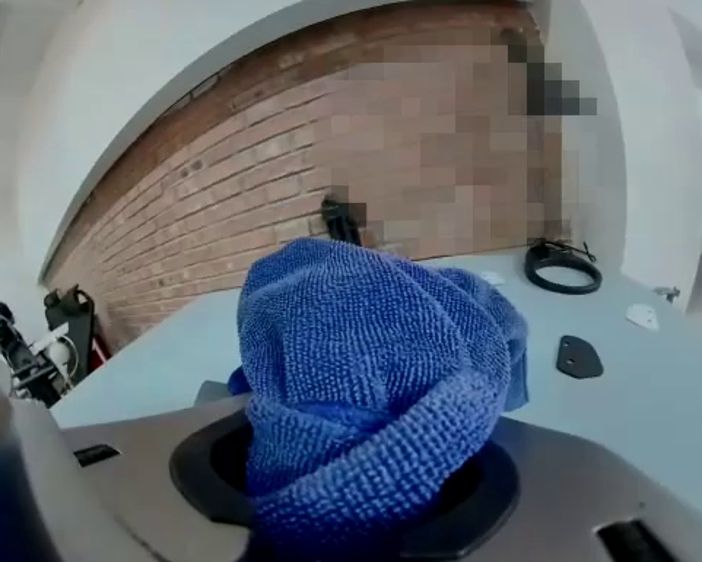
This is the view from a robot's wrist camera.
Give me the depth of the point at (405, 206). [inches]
21.0 inches.
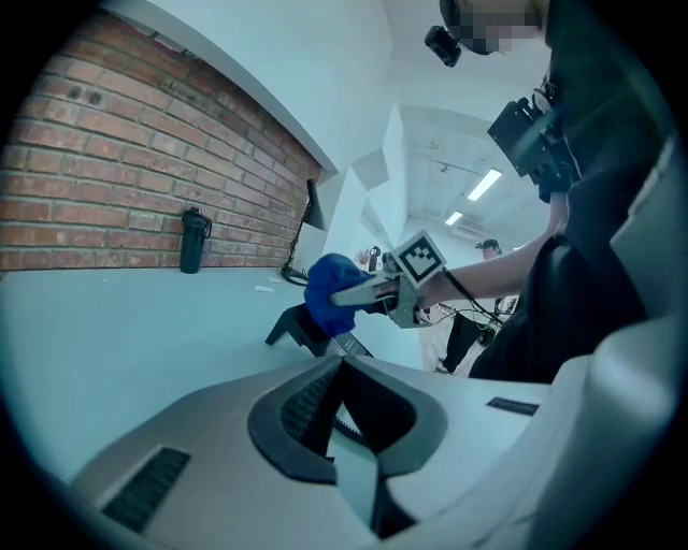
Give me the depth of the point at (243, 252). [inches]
26.6 inches.
